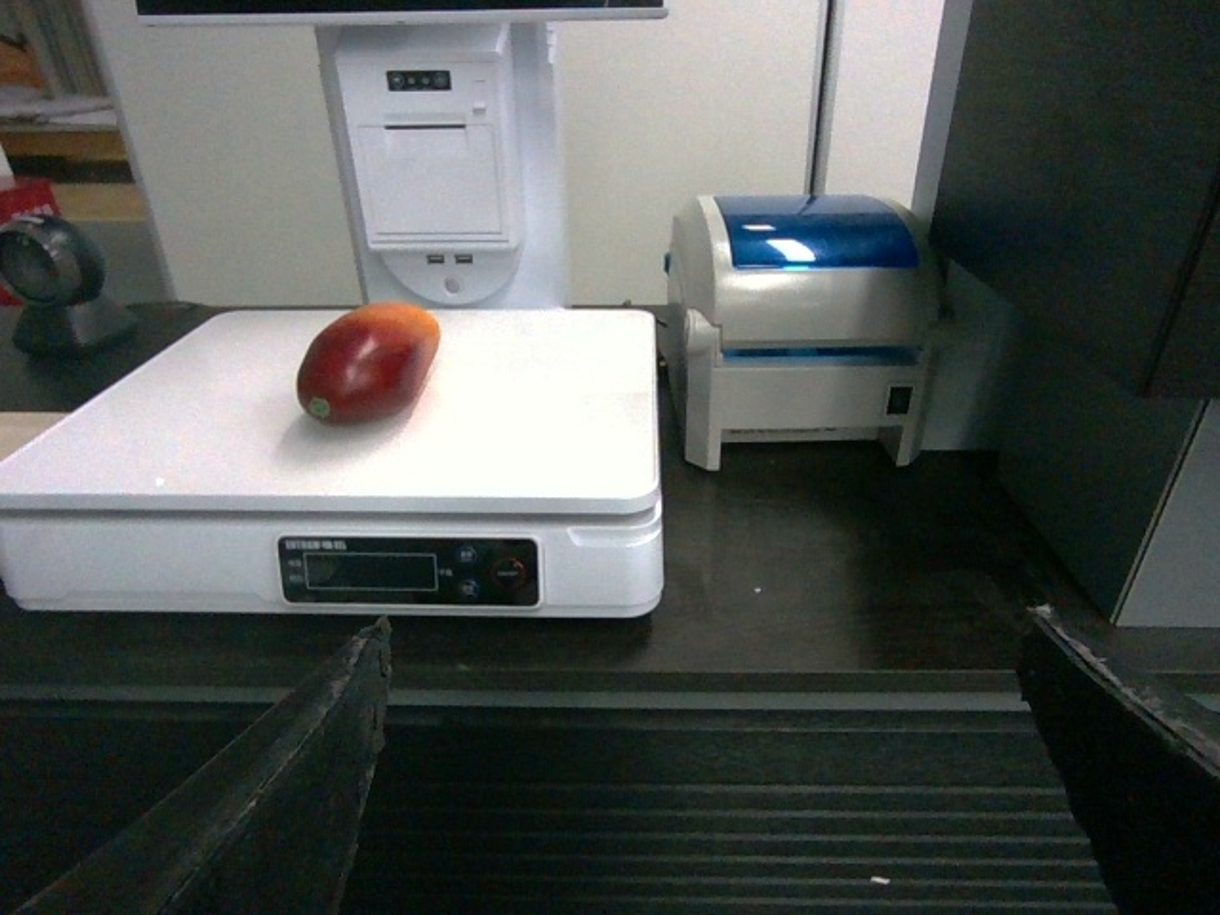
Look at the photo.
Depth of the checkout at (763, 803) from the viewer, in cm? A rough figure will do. It's 43 cm away.
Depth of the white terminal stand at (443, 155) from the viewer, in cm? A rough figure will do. It's 60 cm away.
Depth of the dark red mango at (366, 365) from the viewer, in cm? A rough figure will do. It's 41 cm away.
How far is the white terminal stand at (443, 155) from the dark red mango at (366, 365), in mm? Best guess: 265 mm.
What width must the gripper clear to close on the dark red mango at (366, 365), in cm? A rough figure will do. That'd be about 7 cm.
